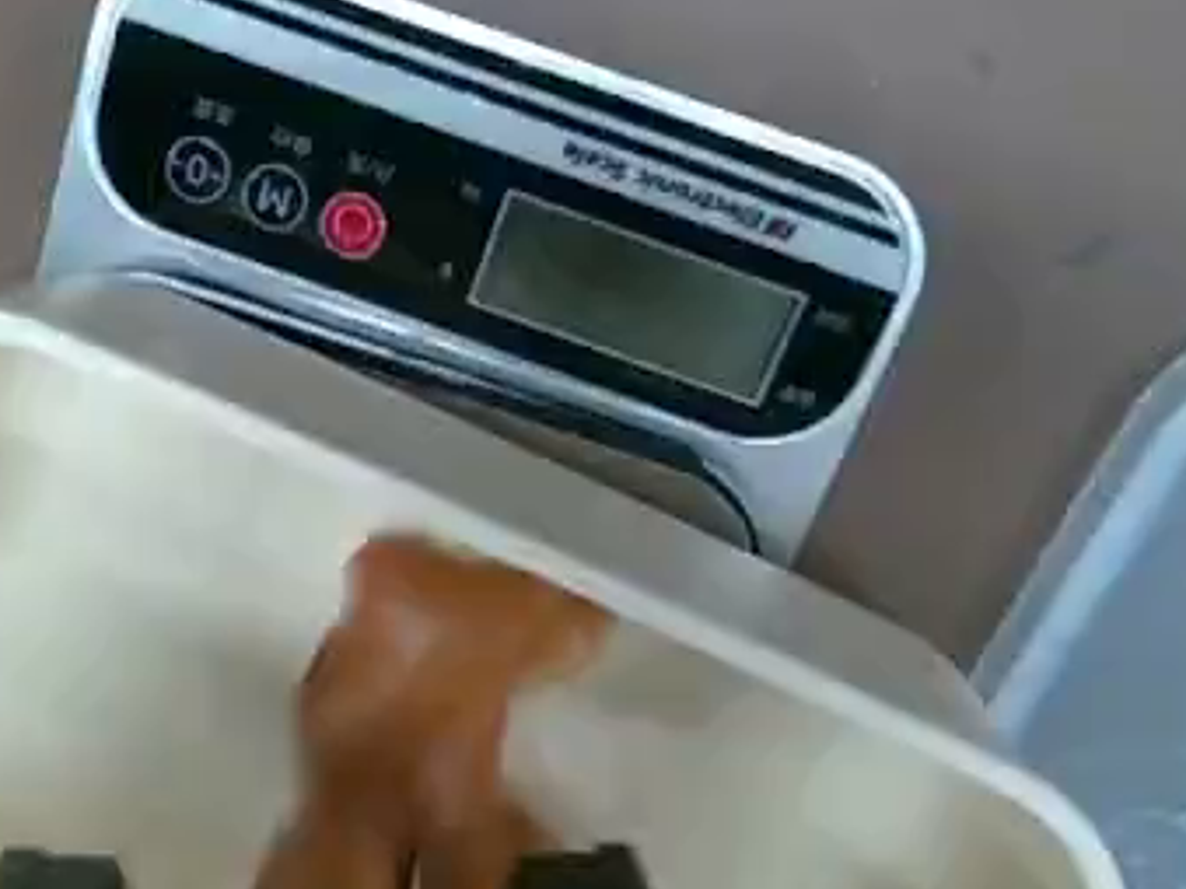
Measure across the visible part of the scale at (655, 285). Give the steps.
Physical span ≈ 14.7 cm
Edge pixels: (83, 77), (876, 383)
Apparent span = √((876 - 83)² + (383 - 77)²) = 850 px
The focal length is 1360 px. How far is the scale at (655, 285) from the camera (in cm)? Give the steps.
Distance = focal length · physical span / apparent span = 1360 · 14.7 / 850 = 23.5 cm
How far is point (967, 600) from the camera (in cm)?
26.4
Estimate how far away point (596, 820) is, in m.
0.256
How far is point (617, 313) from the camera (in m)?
0.236
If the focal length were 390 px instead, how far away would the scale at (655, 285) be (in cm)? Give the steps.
Distance = focal length · physical span / apparent span = 390 · 14.7 / 850 = 6.7 cm
